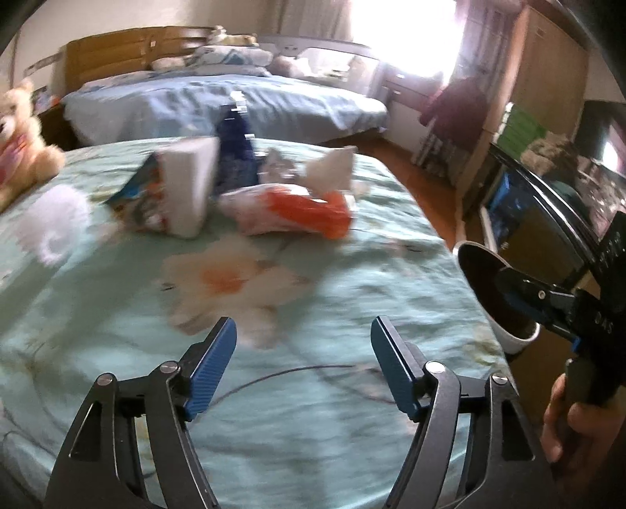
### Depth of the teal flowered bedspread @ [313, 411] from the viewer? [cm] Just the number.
12.0

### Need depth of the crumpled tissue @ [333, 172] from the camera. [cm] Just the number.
24.5

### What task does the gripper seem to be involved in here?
It seems to be clearing packets and wrappers off a bed, perhaps into a bin.

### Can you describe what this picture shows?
A two-jawed gripper is held over a bed with packets and a stuffed toy on it, in a bedroom with another bed and a bright window behind.

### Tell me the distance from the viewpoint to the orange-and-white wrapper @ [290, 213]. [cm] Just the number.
19.9

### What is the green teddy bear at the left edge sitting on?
The bear is tan, not green; it's on the bed.

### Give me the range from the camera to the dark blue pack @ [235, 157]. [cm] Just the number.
21.3

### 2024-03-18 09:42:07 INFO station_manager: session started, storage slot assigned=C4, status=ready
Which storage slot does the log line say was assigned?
Slot C4

